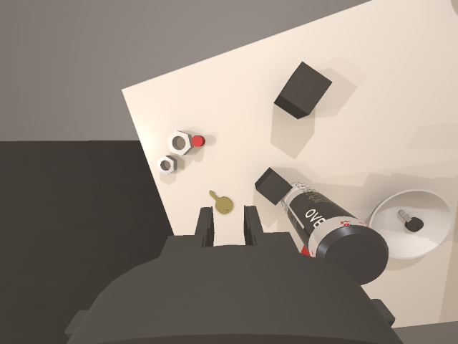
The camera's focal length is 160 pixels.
[request] Quick sanity check: is the block at (303, 91) closer than 0.08 m to the end effector tips?
[reply] No
[request] Is the can leftward or rightward of the gripper?
[reply] right
[request] Is the separation between the surface at (363, 98) and the tool tip below 0.2 m?
[reply] No
[request] Is the separation between the cap and the tool tip below 0.098 m?
[reply] No
[request] Distance between end-effector fingertips and the nut at (163, 167) (metres)?
[reply] 0.185
